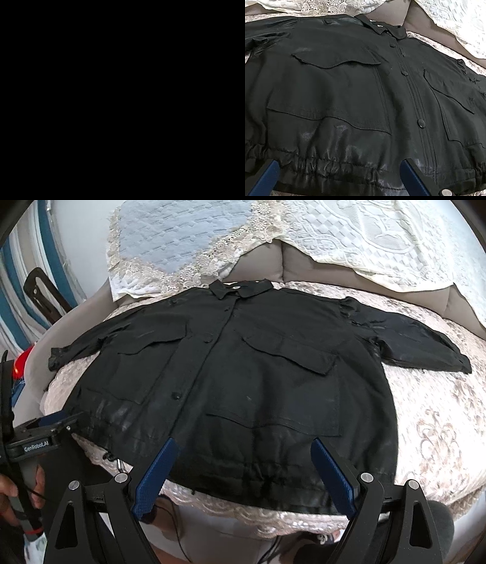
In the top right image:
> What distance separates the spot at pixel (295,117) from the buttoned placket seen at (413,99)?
20.1 centimeters
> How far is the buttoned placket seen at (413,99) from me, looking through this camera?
27.4 centimeters
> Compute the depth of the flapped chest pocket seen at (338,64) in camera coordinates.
27.2 centimeters
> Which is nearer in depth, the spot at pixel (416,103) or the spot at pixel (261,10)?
the spot at pixel (416,103)
